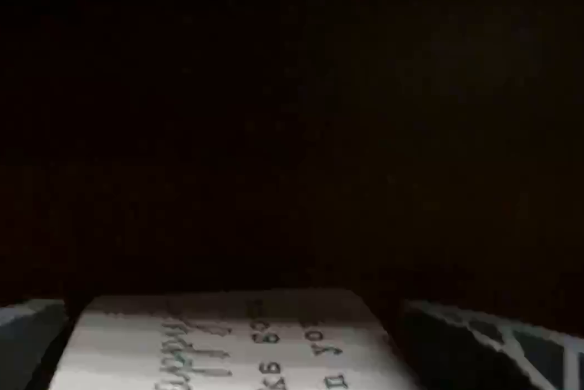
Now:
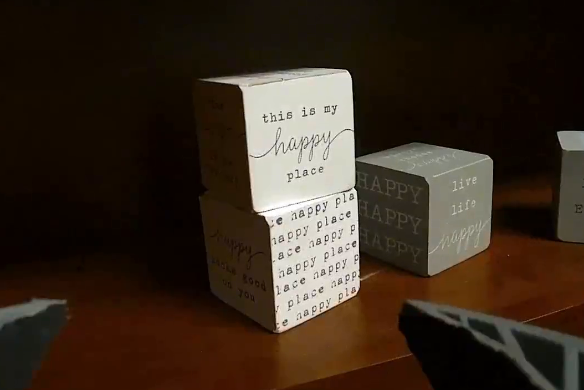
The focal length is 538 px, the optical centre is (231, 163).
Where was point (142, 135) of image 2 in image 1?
[155, 277]
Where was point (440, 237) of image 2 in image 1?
out of view
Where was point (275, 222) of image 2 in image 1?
out of view
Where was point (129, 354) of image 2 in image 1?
out of view
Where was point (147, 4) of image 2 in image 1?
[183, 68]
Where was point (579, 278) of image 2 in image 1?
out of view
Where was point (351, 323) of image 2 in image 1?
out of view
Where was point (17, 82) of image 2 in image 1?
out of view
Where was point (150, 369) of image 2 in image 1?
out of view
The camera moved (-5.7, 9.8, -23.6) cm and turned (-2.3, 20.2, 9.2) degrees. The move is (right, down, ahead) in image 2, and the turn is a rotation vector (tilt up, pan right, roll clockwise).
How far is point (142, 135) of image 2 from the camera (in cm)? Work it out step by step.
Same point in image 1: (155, 277)
Lens distortion: small
Without the rotation = (155, 277) rotated by (2.3, -20.2, -9.2) degrees = (-34, 294)
Shift in x = -34 - 142 = -176 px
Pixels from centre = -34 - 231 = -265 px
Depth = (focal length * move right - pixels from centre * move ahead) / shift = (538 * (-5.7) - (-265) * (-23.6)) / (-176) = (-3066.6 - 6254) / (-176) = -9320.6 / (-176) = 53.0 cm
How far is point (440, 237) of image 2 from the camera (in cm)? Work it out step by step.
Same point in image 1: out of view, so can't triangulate
Depth by eye: about 37.6 cm
